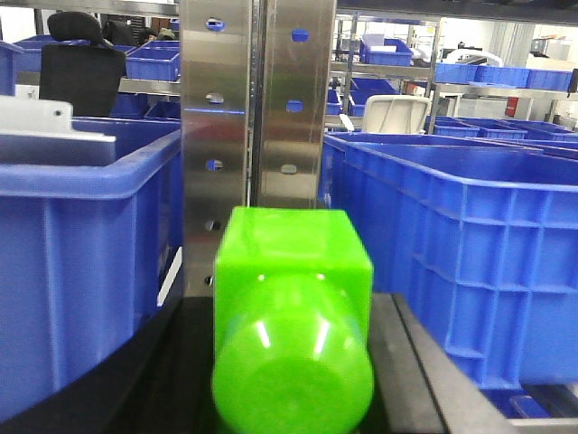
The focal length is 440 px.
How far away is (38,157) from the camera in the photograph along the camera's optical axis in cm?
25.4

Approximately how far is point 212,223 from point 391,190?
0.688ft

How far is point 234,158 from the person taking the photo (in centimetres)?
32.8

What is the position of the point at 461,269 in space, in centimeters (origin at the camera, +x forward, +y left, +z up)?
(33.5, -13.7, -5.5)

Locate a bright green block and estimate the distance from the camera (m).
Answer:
(291, 262), 0.090 m

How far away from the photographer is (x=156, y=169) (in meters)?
0.32

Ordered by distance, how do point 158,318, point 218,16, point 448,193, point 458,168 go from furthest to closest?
point 458,168 → point 448,193 → point 218,16 → point 158,318

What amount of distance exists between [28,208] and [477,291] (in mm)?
305

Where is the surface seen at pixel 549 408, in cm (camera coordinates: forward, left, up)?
(38.2, -23.1, -18.0)

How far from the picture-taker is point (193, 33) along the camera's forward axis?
29.6cm

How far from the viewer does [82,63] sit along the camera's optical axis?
80.83 inches

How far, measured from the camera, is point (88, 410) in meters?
0.07

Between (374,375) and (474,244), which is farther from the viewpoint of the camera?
(474,244)

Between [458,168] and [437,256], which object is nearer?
[437,256]

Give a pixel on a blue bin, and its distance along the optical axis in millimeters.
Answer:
(470,235), 327 millimeters

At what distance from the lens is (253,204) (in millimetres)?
355

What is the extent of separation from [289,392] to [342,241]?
0.04 metres

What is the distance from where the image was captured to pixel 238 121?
1.045 feet

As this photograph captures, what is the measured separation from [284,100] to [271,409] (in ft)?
0.88
